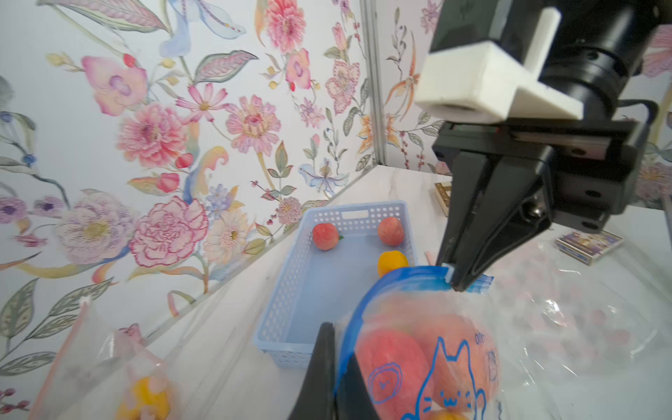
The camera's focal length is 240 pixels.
Work out how far pixel column 119, row 224 is from the camera's viewpoint. Measure in centimeters. Round it.
Answer: 44
Determine the distance from pixel column 87, row 298 to pixel column 281, row 210. Measure in centimeters. Round it.
Answer: 43
What distance separates pixel column 131, row 91 from the camera in centimeters? Round it.
Answer: 42
Pixel column 119, row 224 and pixel column 166, row 267: distance in centimeters? Round it.
Answer: 12
From the camera, how far is pixel column 87, row 298 in centimeters? Round it.
Answer: 43
What's the depth to pixel column 112, row 113 in centimeters? Round it.
Answer: 41
